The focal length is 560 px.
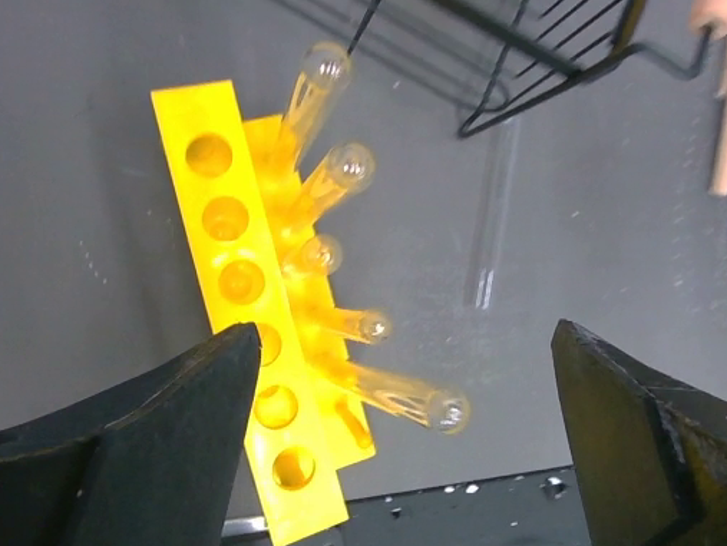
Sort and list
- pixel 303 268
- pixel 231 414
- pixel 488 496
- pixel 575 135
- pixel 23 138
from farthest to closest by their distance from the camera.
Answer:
pixel 575 135
pixel 488 496
pixel 23 138
pixel 303 268
pixel 231 414

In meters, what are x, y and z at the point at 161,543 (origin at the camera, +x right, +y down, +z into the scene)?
(-0.033, 0.045, 0.095)

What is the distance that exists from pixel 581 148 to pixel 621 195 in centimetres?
5.1

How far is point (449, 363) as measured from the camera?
39.6 cm

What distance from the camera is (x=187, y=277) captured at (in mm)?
358

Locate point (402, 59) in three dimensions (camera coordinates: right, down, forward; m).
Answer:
(0.028, -0.152, 0.395)

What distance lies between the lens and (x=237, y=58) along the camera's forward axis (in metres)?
0.37

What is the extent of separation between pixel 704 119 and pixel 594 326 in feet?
0.69

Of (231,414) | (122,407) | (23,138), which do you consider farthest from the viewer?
(23,138)

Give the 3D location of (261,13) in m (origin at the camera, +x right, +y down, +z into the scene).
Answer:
(-0.067, -0.173, 0.374)

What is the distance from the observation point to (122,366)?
0.35m

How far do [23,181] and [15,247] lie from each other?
3.9 centimetres

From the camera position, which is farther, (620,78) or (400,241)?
(620,78)

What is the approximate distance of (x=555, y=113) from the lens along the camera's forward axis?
1.394ft

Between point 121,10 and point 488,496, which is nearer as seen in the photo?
point 121,10

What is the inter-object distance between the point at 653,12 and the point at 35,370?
0.53 m

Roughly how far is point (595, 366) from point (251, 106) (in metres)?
0.31

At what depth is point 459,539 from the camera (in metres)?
0.39

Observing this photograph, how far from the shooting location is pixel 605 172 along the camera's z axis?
43.4cm

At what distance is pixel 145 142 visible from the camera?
0.35 m

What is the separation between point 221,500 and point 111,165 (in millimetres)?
281

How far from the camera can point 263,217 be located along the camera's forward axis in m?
0.28

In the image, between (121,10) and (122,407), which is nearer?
(122,407)
